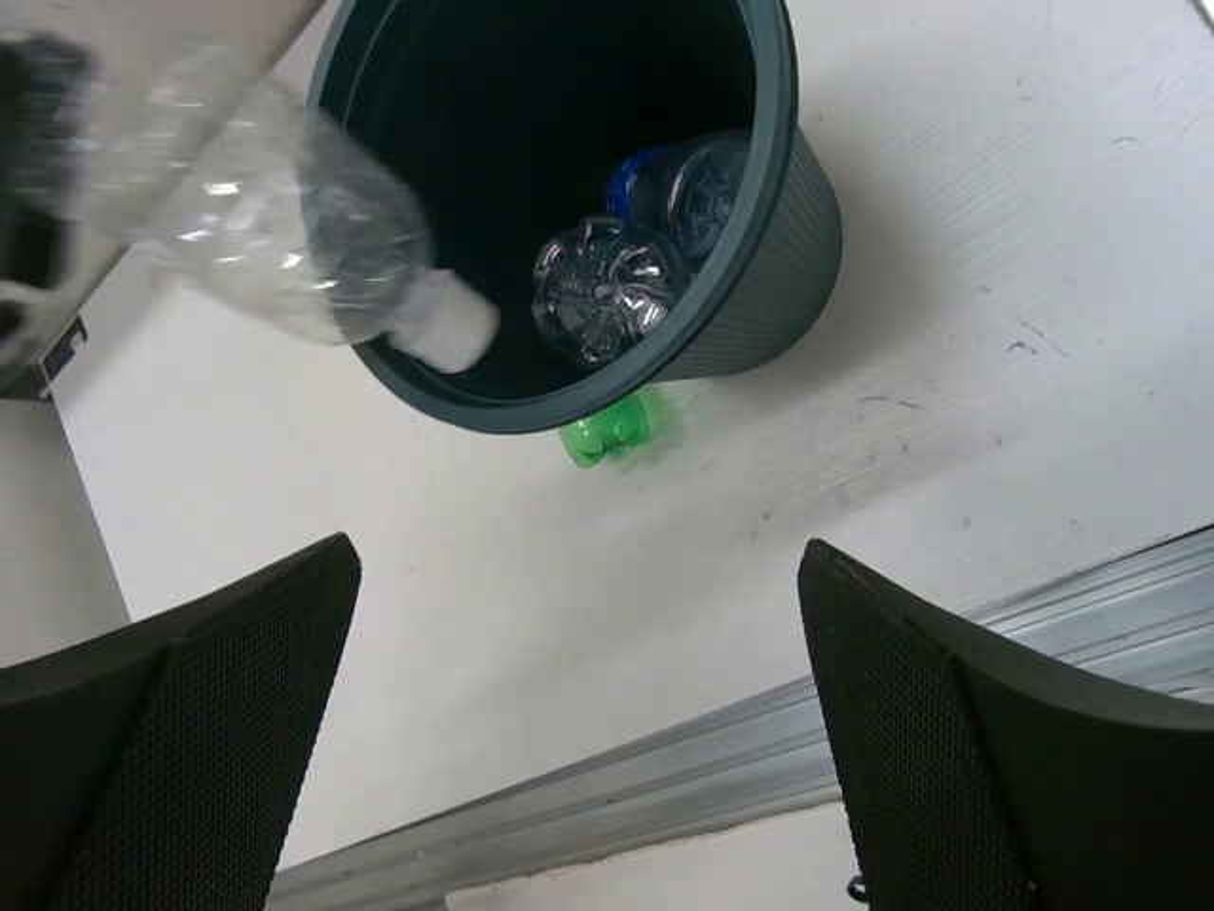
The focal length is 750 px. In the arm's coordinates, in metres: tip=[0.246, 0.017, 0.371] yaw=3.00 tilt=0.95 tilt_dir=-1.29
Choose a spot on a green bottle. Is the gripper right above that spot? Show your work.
Green bottle: at (611, 431)
Where the gripper would land: (885, 468)
Offset right in the image ≈ -0.170 m
Offset up in the image ≈ 0.021 m
Image right, in the arm's axes = (cos(yaw), sin(yaw)) = (cos(3.00), sin(3.00)) = (-0.990, 0.141)
Image up, in the arm's axes = (-sin(yaw), cos(yaw)) = (-0.141, -0.990)
Move = offset right × image right + offset up × image up = -0.170 × (-0.990, 0.141) + 0.021 × (-0.141, -0.990) = (0.165, -0.045) m
New position = tip + move = (0.246, 0.017) + (0.165, -0.045) = (0.411, -0.028) m
Length of the move = √(0.165² + (-0.045)²) = 0.171 m
Lined up (within 0.02 m)? 0.171 ≥ 0.02, so no
